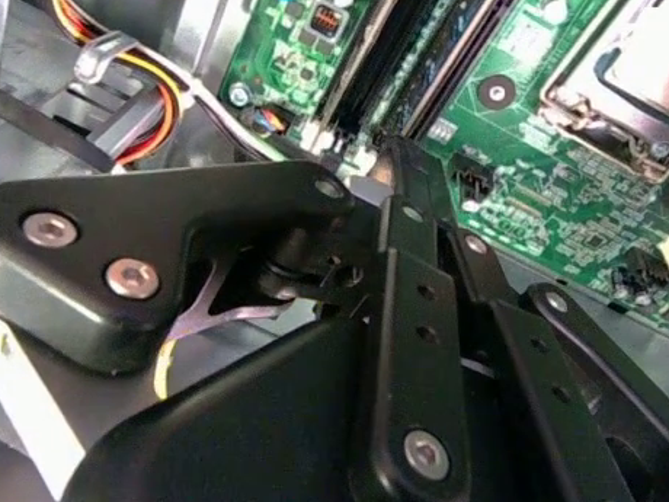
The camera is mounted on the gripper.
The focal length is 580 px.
Length of the straight line joining point column 134, row 47 and point column 384, row 427? I need it in centimetres.
15.1 centimetres
What is the direct line distance between point column 416, row 453 and point column 557, row 189? I need it in centimetres.
15.6 centimetres
how far away is point column 150, row 93 from the camera in this shot
I need it in centimetres.
17.6 centimetres
Not the pixel distance, the real one: how far is point column 665, row 408 from point column 150, row 93? I need it in centimetres.
15.7 centimetres
Between point column 557, row 189 and point column 106, row 147, which is at greater depth?
point column 557, row 189
Let me know the depth of point column 416, row 453. I need it in centimetres.
6.6 centimetres
Tell me the distance from the viewpoint to point column 665, row 408. I need it in centimetres.
10.1 centimetres
Does point column 384, row 427 appear closer to the camera than point column 134, row 47 in this picture? True or false?
true
